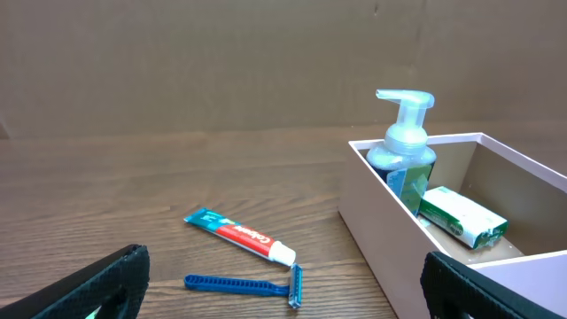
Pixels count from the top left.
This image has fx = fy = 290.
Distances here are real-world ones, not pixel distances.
Going straight from pixel 209,269 to pixel 111,283 covers 240 mm.
In camera coordinates, pixel 203,224 has a depth of 343 mm.
The estimated depth of pixel 209,269 from the camera is 300 mm.
The camera sees pixel 47,53 at a depth of 492 mm.
